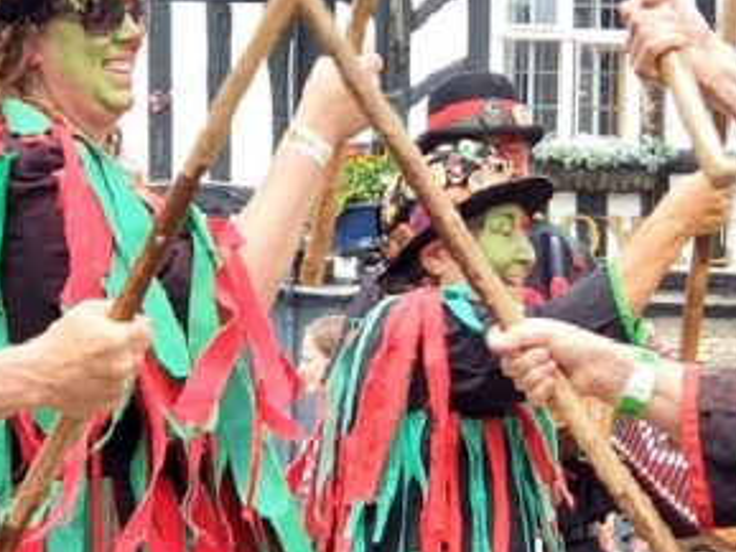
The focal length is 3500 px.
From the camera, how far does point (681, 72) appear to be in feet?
18.5

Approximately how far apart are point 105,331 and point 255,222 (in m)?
1.09

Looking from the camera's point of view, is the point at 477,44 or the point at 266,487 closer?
the point at 266,487

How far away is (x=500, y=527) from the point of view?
24.0 feet

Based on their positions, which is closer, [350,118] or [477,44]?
[350,118]

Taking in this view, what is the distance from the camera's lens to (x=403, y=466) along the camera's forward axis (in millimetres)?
7336

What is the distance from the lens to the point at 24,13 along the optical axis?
19.0 ft

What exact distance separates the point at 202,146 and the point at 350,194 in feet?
62.0

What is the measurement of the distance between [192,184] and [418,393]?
264cm

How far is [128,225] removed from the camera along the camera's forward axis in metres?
5.58

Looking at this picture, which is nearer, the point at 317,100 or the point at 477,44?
the point at 317,100

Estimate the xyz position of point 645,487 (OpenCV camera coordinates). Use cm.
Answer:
(51, 39, 639)

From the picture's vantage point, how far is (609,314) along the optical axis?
6.67 m

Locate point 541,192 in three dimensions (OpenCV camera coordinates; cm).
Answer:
(38, -18, 769)

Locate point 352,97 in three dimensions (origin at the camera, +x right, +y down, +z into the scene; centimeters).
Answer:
(-2, -29, 565)

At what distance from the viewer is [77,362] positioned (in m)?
4.61

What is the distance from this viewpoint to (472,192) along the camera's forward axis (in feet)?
25.0

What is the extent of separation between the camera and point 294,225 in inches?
224

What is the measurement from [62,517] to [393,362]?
1883 millimetres

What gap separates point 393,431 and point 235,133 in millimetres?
18016

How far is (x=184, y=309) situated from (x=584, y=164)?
20028 millimetres
